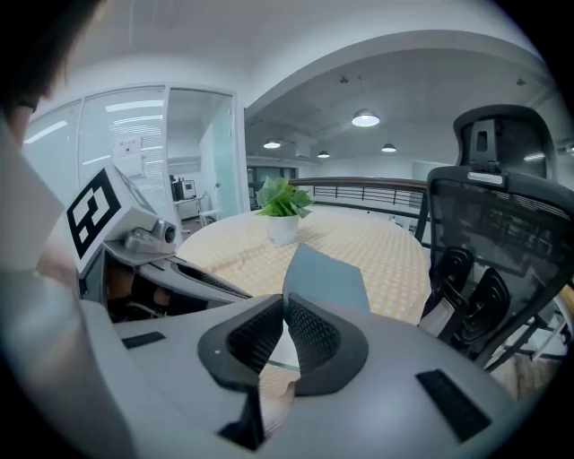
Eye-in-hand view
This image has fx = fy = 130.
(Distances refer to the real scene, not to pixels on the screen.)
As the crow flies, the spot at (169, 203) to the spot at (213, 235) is 136 cm.
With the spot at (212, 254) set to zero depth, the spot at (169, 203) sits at 93 cm.
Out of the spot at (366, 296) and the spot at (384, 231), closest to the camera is the spot at (366, 296).
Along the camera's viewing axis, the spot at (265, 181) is 43 cm out.
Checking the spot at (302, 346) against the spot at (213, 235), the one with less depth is the spot at (302, 346).
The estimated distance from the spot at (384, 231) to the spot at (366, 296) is 40 cm.
